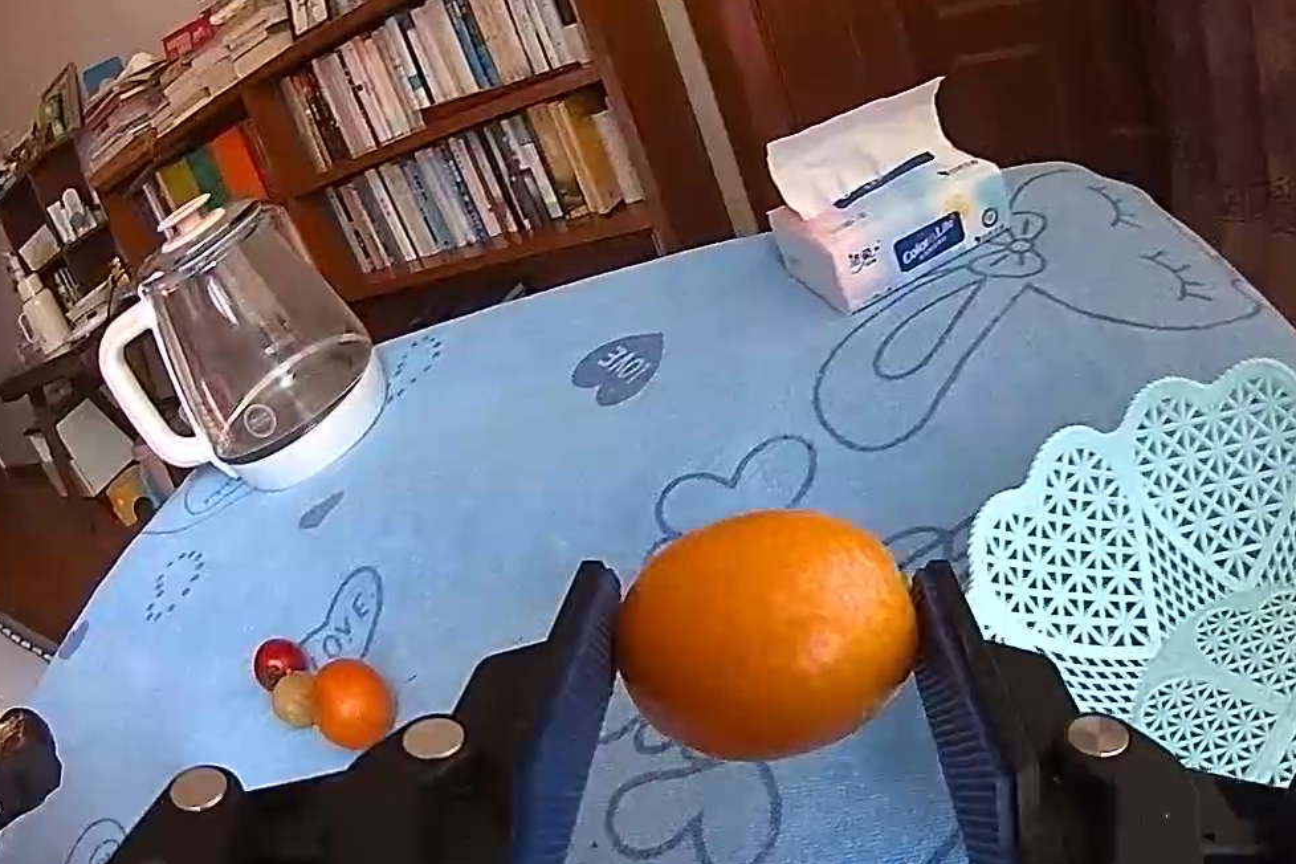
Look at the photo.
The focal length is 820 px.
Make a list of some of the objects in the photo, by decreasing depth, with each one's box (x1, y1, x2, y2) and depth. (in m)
- glass electric kettle: [99, 199, 386, 490], 0.496 m
- tissue pack: [767, 77, 1007, 311], 0.475 m
- red cherry tomato: [253, 637, 309, 690], 0.333 m

